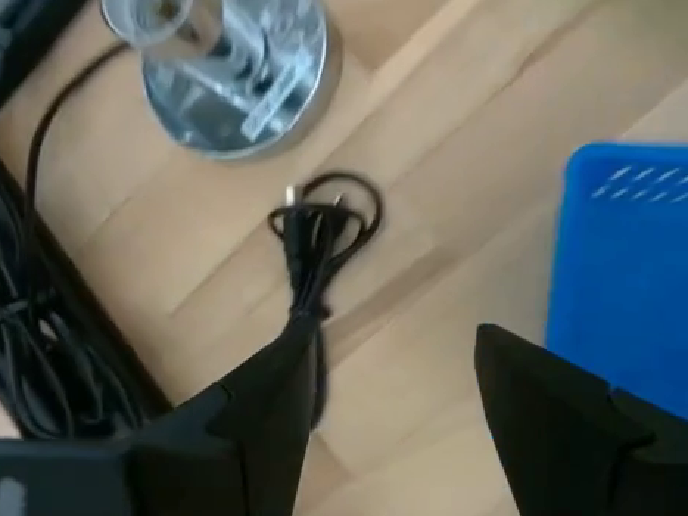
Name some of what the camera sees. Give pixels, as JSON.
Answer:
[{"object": "black cable", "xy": [321, 229]}]

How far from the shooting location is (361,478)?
220 millimetres

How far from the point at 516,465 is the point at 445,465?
14.0cm

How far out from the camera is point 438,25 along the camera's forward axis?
0.697 feet

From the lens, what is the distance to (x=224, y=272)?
0.235m

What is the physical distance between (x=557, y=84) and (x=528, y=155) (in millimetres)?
32

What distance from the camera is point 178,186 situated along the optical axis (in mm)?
240

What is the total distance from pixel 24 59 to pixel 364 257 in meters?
0.213

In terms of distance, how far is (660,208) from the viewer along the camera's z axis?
0.192m

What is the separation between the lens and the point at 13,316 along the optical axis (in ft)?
0.743

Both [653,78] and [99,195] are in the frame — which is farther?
[99,195]

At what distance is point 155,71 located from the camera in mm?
226

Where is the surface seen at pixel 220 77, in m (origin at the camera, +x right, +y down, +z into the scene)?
(-0.055, -0.080, 0.212)

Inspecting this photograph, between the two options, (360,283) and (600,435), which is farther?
(360,283)

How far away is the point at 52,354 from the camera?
0.763ft

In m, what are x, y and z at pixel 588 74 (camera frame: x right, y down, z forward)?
(0.102, -0.076, 0.199)

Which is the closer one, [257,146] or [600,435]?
[600,435]

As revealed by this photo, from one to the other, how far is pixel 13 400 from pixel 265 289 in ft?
0.452
